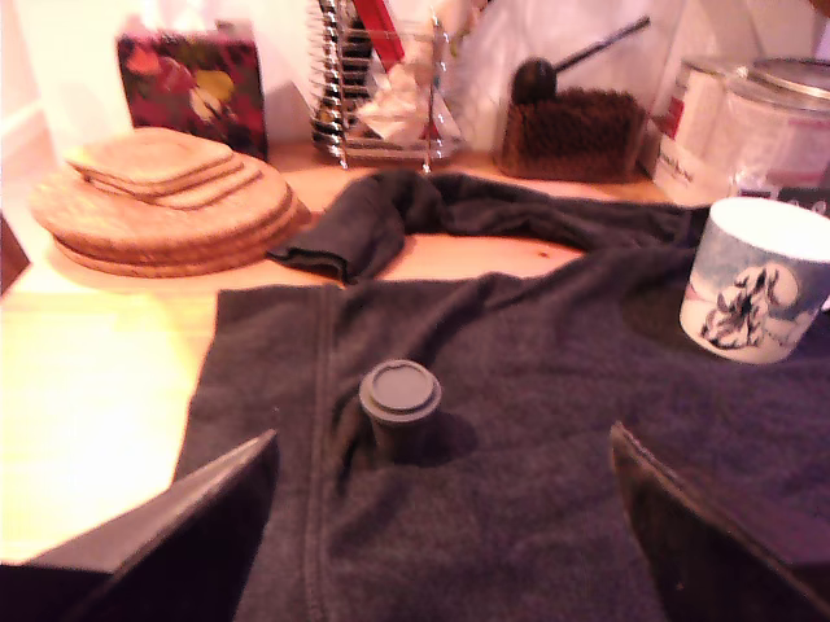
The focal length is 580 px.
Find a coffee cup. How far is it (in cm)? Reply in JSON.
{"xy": [756, 279], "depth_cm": 34.2}
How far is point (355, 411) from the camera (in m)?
0.297
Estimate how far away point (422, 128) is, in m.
0.592
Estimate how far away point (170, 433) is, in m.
0.291
